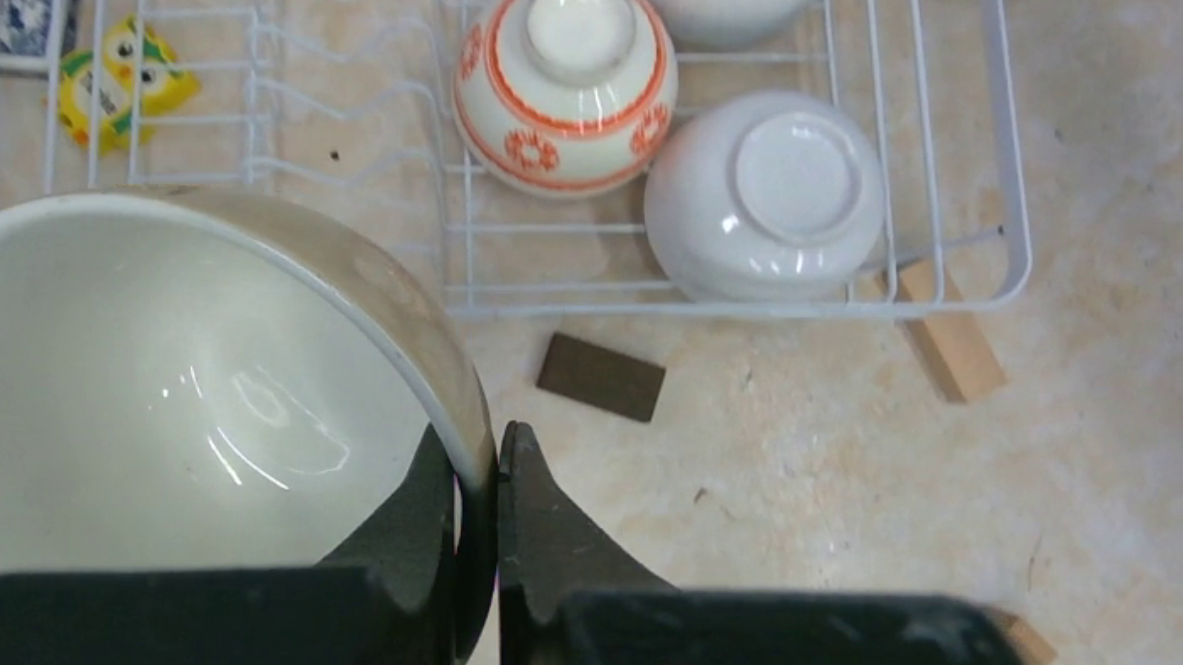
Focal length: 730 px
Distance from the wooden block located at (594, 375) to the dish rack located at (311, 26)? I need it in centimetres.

around 24.7 centimetres

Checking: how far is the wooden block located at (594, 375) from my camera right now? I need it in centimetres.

around 36.7 centimetres

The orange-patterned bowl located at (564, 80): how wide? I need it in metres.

around 0.101 metres

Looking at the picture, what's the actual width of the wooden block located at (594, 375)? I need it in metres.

around 0.029 metres

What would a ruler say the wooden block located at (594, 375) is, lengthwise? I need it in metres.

around 0.058 metres

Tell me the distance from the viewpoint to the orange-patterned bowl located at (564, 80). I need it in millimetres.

around 312 millimetres

